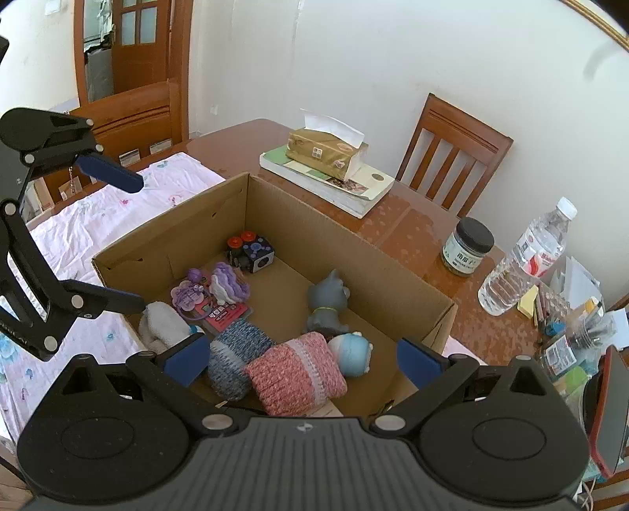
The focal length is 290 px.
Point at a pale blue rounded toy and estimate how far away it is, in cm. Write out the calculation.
Pixel: (350, 350)
Edges: (344, 333), (364, 373)
Span in pixels = sqrt((364 - 344)^2 + (373 - 333)^2) = 45 px
Actual span: about 4.5 cm
Distance = focal length * actual span / span in pixels = 290 * 4.5 / 45 = 29.0 cm
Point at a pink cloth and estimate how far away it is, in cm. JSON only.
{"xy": [295, 377], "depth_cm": 23.7}
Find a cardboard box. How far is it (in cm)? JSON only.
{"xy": [392, 304], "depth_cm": 31.0}
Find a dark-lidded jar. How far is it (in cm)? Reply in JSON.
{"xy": [466, 247], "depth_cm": 40.9}
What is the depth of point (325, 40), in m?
1.062
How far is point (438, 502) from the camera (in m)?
0.032
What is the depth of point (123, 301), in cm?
13.9
